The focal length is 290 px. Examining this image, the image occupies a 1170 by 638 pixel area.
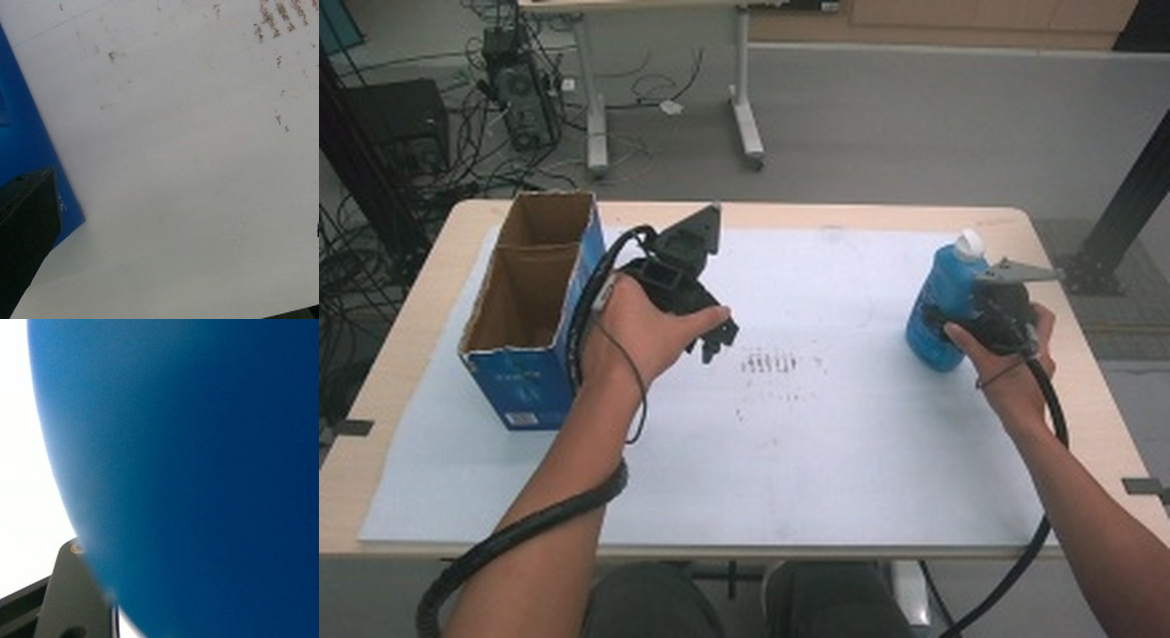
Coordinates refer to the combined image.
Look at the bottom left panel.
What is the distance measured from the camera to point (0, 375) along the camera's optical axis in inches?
12.09

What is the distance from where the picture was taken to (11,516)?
0.199 meters

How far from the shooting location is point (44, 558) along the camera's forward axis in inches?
7.00

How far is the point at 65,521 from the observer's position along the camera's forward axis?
0.630 feet

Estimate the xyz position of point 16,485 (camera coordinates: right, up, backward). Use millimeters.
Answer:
(-96, -5, -215)

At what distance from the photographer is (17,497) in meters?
0.208

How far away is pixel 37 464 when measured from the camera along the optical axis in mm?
226

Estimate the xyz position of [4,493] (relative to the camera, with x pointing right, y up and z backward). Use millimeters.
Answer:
(-102, -10, -212)

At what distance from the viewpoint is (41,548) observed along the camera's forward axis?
7.19 inches

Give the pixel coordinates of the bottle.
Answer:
[298,472]

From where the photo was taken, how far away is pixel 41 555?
0.590 feet

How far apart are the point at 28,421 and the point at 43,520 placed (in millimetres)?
103
